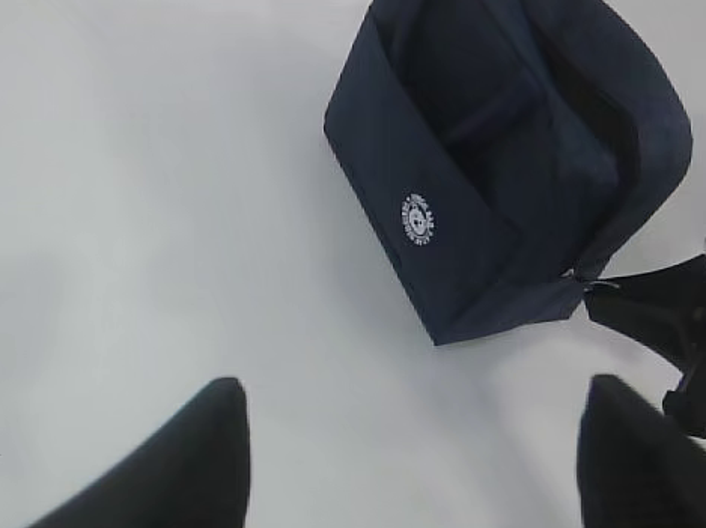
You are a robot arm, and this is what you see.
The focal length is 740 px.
Find the round white logo. Give the pixel, then the depth in millimetres. It may not be in the frame, in which case answer n/a. -> (419, 217), 482 millimeters
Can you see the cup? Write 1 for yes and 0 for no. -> 0
